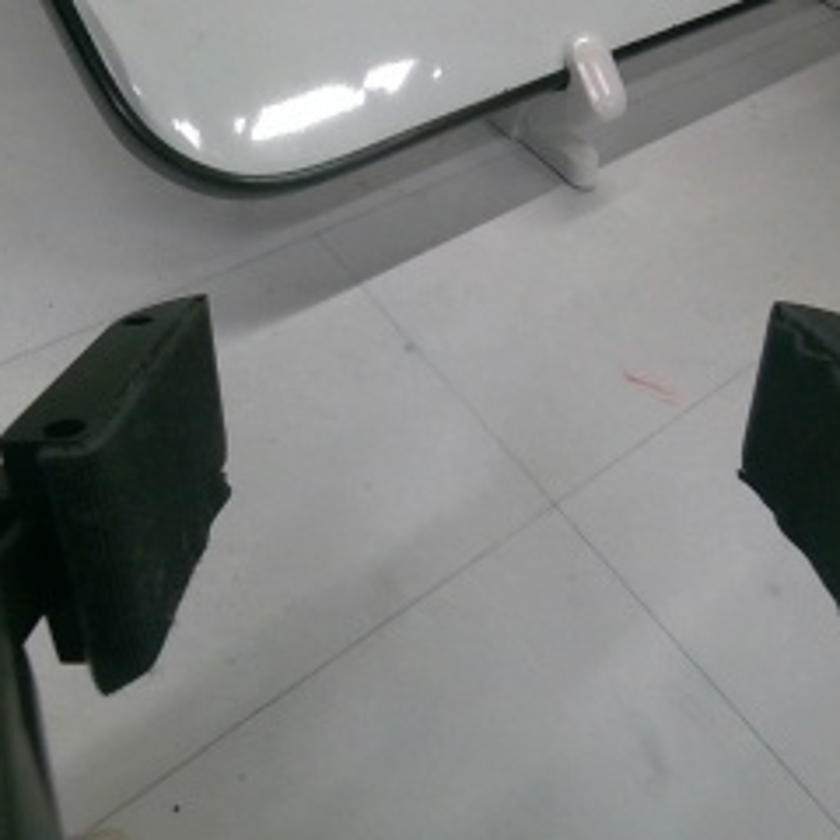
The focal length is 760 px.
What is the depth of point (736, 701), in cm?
14.2
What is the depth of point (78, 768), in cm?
12.2
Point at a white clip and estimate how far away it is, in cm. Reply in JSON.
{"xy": [547, 124], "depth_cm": 21.2}
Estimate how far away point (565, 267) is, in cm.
20.1
